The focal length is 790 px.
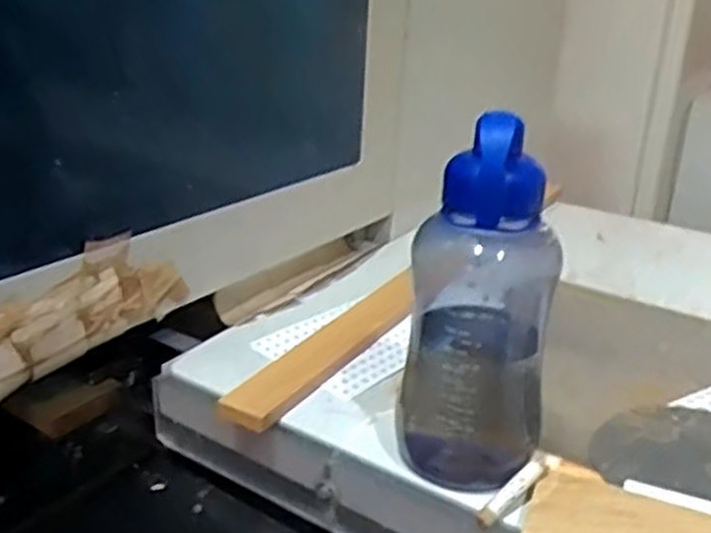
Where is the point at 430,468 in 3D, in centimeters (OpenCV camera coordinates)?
(5.8, 15.7, 61.5)

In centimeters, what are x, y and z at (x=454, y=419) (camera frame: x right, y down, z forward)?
(6.9, 10.7, 55.6)

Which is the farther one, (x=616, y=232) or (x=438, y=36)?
(x=616, y=232)

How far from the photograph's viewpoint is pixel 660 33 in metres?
1.674

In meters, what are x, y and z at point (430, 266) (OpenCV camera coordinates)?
(0.052, 0.000, 0.559)

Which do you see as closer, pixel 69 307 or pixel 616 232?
pixel 69 307

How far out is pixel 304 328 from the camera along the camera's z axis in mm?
788

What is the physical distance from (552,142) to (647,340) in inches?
38.49

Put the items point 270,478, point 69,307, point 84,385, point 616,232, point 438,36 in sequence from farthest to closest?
point 616,232
point 438,36
point 84,385
point 270,478
point 69,307

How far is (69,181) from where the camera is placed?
1147 mm

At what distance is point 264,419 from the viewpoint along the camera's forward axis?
634mm

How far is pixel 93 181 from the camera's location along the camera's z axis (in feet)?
3.941

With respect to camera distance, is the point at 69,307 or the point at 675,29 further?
the point at 675,29

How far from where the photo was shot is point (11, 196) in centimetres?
111.8

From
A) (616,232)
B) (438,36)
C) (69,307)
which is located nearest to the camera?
(69,307)

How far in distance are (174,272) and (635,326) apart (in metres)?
0.484

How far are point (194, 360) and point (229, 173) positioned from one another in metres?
0.591

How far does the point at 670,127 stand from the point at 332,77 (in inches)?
41.91

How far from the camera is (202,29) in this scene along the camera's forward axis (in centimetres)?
90.6

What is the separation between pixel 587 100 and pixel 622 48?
0.122 m

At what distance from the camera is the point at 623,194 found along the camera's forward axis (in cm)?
184.6

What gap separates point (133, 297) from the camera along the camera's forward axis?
0.654 metres

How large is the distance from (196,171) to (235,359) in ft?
1.935
